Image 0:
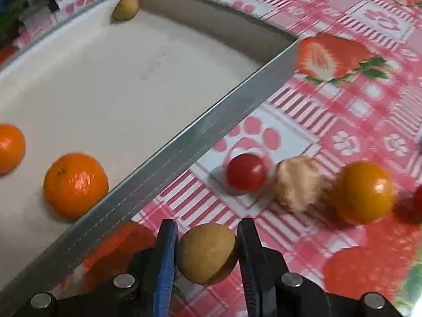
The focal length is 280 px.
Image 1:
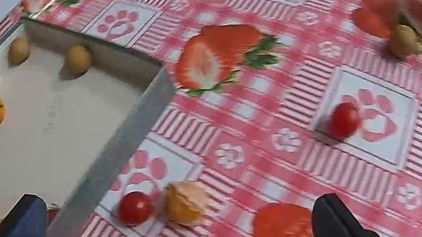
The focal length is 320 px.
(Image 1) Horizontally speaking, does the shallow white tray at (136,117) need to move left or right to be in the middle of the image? Right
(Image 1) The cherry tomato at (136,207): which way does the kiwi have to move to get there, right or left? Left
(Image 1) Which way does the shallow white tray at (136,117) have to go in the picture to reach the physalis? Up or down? Down
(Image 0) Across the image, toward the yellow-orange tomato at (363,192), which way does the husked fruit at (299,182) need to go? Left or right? Right
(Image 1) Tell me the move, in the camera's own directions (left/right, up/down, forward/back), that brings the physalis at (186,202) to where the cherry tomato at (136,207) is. 1.2 in to the left; 0.3 in down; 0.5 in forward
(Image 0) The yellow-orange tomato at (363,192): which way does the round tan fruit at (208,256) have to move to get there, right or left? Right
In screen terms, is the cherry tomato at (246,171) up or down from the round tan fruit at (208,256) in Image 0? Up
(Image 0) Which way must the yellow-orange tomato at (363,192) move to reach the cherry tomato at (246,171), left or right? Left
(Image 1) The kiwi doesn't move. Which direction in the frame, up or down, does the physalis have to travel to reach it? Up
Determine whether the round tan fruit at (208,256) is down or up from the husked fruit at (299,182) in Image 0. Down
